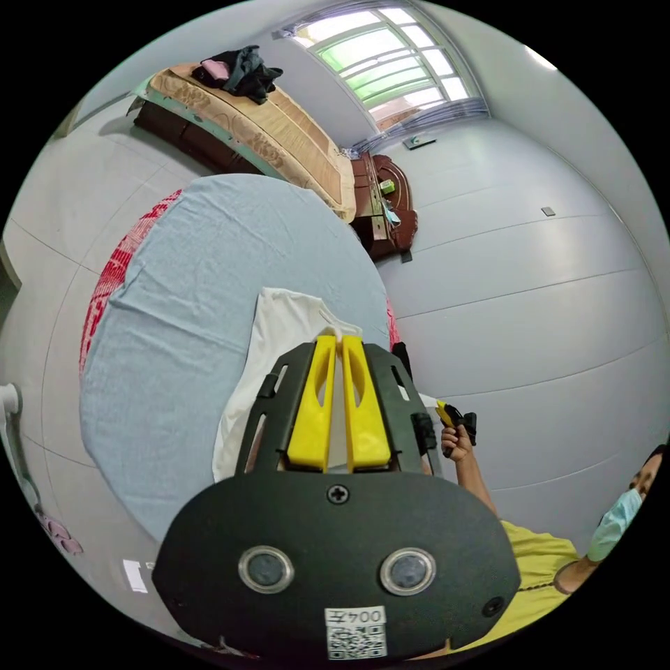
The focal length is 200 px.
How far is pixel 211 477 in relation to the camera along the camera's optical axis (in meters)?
0.256

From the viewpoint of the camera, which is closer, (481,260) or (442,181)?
(481,260)

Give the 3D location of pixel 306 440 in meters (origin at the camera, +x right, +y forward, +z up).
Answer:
(-0.012, 0.065, -0.036)

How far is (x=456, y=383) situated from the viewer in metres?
1.103

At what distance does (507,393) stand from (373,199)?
2079mm

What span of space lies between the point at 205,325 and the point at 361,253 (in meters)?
0.907

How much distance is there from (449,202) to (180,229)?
2.121m

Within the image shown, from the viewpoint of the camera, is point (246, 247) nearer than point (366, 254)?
Yes

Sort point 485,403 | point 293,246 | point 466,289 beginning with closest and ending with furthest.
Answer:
1. point 293,246
2. point 485,403
3. point 466,289

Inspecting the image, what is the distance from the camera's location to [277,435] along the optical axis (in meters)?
0.066

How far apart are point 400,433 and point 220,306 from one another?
1.287 feet

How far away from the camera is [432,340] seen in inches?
50.14

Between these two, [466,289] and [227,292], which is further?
[466,289]

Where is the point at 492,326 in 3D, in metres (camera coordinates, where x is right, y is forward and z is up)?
(0.991, 1.037, 0.100)

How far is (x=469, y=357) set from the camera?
3.579ft

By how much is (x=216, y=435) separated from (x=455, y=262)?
169.6cm

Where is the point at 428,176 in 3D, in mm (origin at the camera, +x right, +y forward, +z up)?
(1037, 1642, 1906)

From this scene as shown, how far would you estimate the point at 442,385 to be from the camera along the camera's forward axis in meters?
1.155

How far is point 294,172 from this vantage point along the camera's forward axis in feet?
3.901

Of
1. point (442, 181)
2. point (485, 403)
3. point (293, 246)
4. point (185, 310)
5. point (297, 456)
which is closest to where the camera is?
point (297, 456)

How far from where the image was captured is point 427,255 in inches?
57.23

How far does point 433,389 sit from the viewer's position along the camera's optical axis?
1.188 meters

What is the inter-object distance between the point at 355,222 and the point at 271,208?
1.433 m
